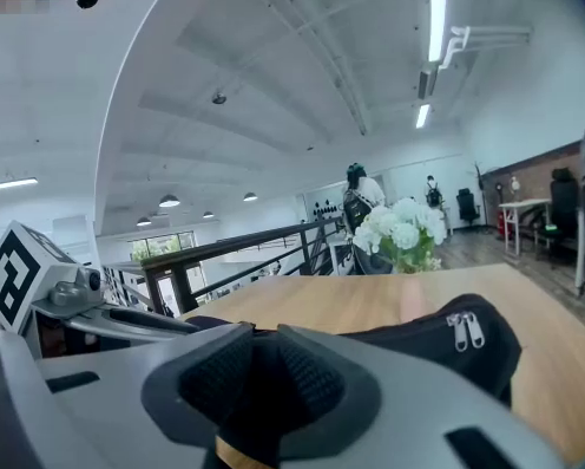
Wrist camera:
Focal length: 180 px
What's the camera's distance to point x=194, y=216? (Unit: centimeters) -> 583.7 cm
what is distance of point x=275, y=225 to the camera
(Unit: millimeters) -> 5991 mm
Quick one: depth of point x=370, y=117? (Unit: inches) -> 167.2 in
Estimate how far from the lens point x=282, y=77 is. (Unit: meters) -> 2.536 m
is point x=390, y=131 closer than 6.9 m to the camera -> Yes
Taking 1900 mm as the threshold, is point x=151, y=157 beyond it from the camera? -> Yes
